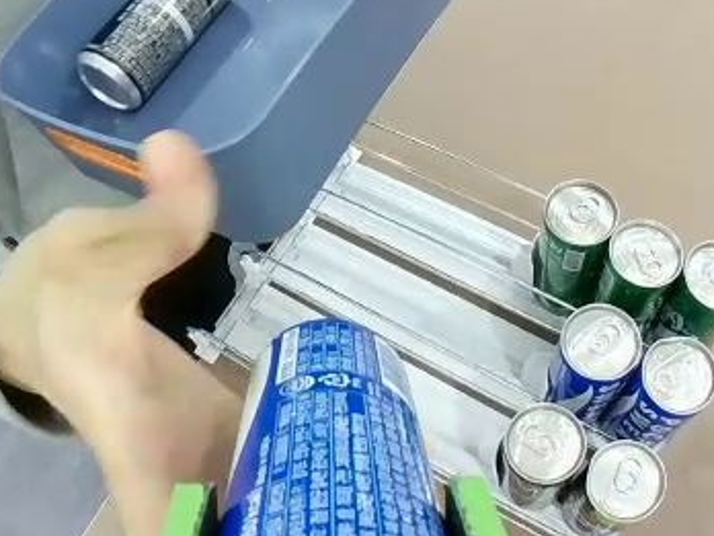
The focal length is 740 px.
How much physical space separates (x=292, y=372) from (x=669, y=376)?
333 millimetres

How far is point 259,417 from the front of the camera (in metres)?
0.17

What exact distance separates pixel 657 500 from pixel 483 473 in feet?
0.54

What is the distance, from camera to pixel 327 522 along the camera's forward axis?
121mm

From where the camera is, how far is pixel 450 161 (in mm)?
692

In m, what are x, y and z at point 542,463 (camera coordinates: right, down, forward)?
(0.116, 0.121, 0.441)

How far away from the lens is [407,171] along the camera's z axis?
2.267ft

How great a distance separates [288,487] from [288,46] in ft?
1.39

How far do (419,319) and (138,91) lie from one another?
0.969 feet

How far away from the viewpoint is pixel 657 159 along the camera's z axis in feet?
2.18

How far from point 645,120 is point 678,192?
0.09m

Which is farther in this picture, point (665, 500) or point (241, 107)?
point (665, 500)

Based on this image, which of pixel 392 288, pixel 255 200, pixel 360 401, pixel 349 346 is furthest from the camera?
pixel 392 288

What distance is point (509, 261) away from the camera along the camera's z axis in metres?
0.63

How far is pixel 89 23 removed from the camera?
0.47 meters

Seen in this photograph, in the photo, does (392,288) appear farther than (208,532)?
Yes

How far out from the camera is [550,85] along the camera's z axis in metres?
0.72

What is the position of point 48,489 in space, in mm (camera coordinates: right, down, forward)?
(-685, 491, 1494)

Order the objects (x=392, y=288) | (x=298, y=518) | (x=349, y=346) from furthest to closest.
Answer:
(x=392, y=288) > (x=349, y=346) > (x=298, y=518)

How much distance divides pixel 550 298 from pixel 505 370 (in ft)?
0.27

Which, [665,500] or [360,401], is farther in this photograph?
[665,500]

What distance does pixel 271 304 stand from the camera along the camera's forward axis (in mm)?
642

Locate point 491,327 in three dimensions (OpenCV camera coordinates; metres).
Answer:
(0.112, 0.049, 0.608)
